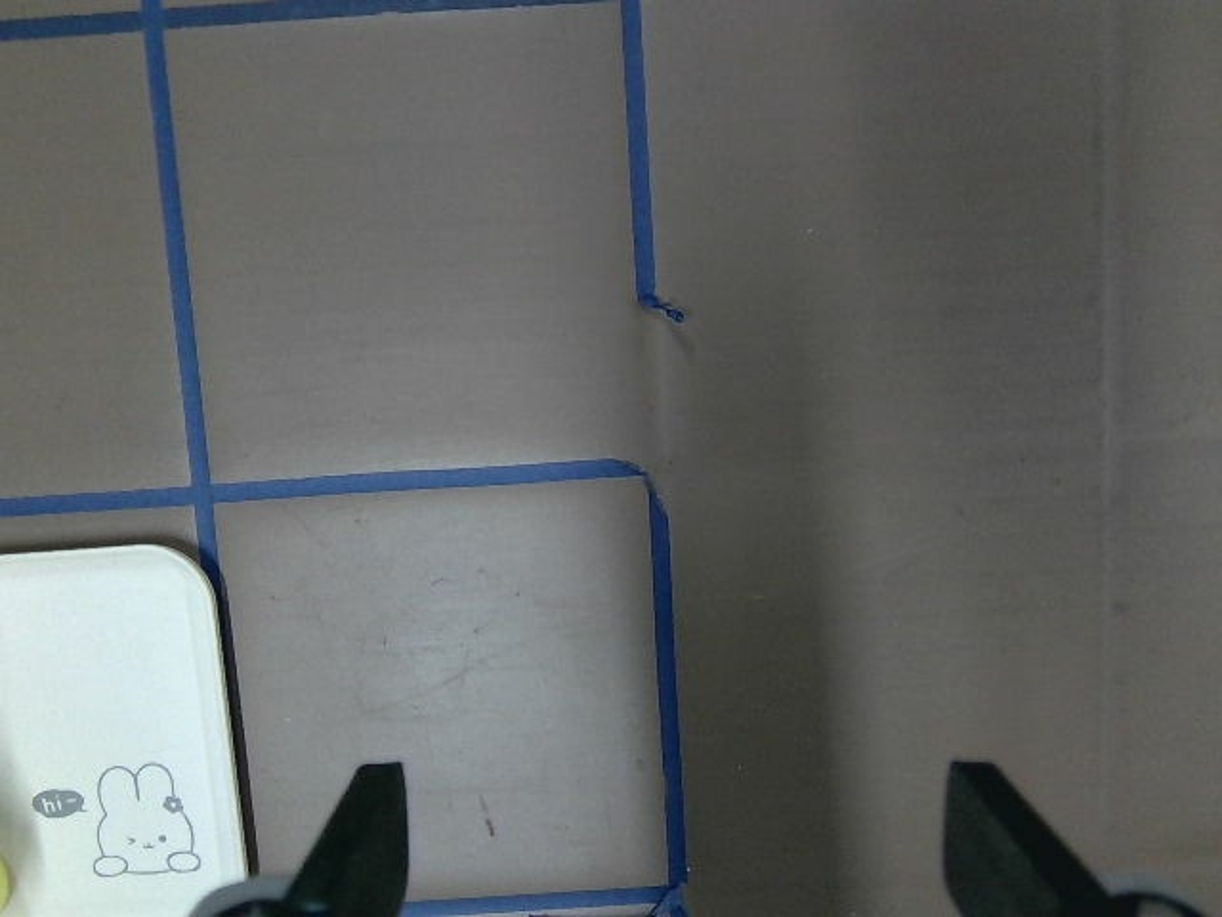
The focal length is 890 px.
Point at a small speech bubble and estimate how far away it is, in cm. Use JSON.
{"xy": [58, 803], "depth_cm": 48.3}
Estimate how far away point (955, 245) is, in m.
0.459
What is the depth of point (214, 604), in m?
0.469
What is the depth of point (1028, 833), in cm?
12.2
